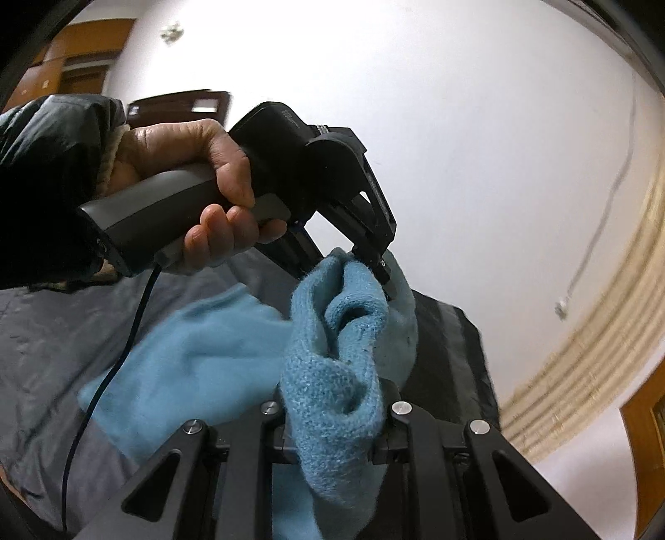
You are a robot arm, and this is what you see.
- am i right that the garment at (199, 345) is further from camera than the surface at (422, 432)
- yes
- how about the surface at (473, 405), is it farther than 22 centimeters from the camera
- yes
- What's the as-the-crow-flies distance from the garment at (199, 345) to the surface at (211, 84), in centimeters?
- ~151.6 centimeters
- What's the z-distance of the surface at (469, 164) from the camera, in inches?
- ~29.7 inches
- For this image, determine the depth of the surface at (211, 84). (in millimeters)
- ~984 millimeters
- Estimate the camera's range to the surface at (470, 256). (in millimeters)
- ~885 millimeters
